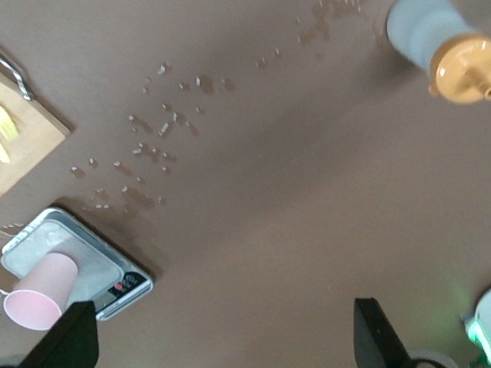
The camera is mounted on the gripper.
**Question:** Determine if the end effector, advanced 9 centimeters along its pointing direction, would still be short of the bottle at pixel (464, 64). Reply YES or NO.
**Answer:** YES

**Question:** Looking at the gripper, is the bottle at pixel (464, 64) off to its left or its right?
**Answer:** right

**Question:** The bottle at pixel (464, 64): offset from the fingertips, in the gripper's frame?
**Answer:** 17.5 centimeters right; 10.2 centimeters up; 18.5 centimeters forward

